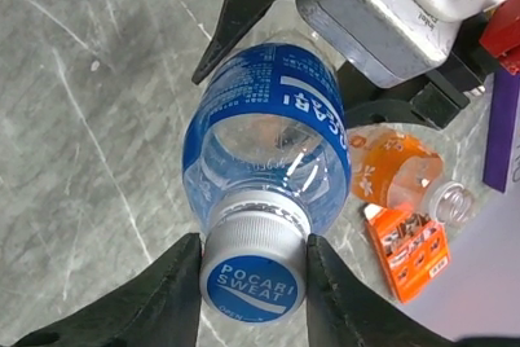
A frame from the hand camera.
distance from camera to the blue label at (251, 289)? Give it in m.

0.137 m

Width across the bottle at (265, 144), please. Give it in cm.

5.7 cm

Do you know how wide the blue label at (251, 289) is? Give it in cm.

2.4 cm

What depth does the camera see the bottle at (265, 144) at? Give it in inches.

6.5 in

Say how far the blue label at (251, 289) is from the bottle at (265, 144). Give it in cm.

4.9 cm

